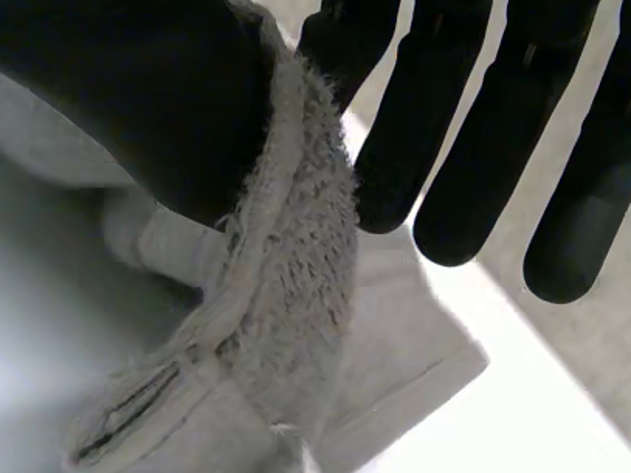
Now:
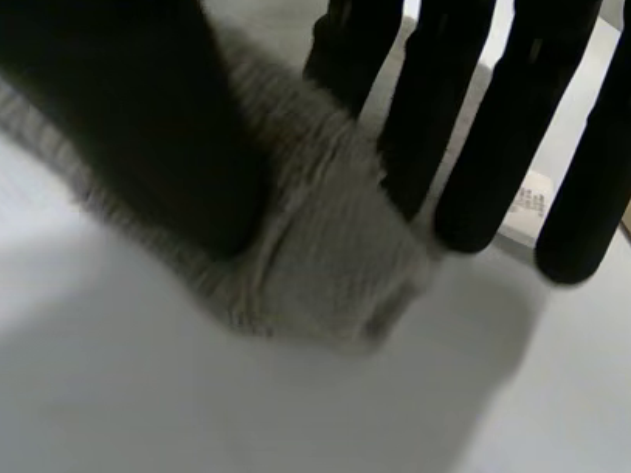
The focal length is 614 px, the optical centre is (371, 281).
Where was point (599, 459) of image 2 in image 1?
out of view
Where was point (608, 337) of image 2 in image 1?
out of view
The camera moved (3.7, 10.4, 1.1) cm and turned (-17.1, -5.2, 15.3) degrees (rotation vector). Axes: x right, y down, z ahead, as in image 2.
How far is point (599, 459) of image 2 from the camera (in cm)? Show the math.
Match in image 1: out of view, so can't triangulate
Depth ~ 14.3 cm
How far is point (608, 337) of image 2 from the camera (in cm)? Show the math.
Match in image 1: out of view, so can't triangulate
Depth ~ 17.9 cm
